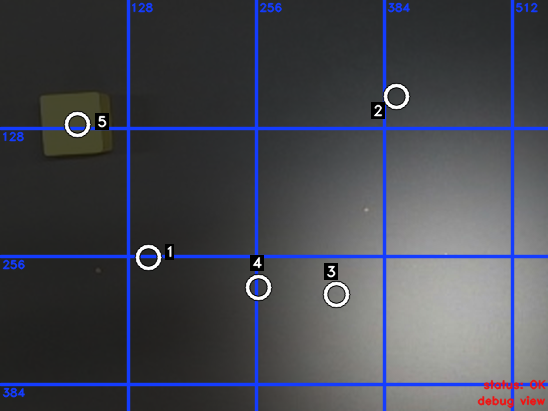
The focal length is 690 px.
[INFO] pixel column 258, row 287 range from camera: 62 centimetres
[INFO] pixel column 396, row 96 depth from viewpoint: 61 centimetres
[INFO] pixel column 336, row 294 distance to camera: 62 centimetres
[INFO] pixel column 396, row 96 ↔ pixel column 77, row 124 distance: 27 centimetres
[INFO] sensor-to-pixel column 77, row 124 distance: 55 centimetres
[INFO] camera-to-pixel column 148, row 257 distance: 62 centimetres
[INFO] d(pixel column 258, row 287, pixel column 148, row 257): 10 centimetres
